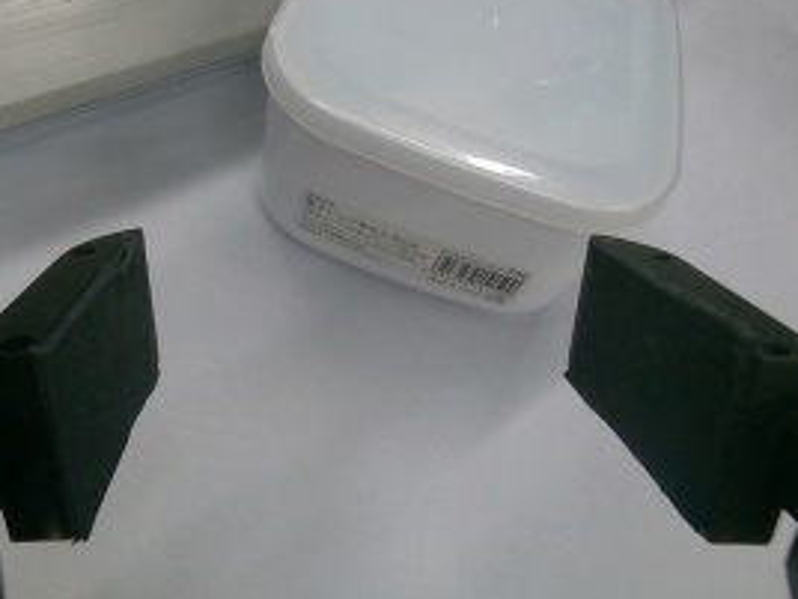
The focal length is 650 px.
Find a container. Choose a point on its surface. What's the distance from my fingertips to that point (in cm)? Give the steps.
Where the fingertips would meet: pixel (350, 264), depth ≈ 10.8 cm
Container: pixel (471, 61), depth ≈ 17.5 cm
Forward = object depth − fingertip depth = 17.5 − 10.8 = 6.7 cm
Right of the fingertips ≈ 3.6 cm
Down from the fingertips ≈ -5.8 cm
Total distance = √(forward² + right² + down²) = √(6.7² + 3.6² + (-5.8)²) = 9.6 cm
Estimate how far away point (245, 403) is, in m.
0.180
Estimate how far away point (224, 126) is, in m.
0.233
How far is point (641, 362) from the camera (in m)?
0.090
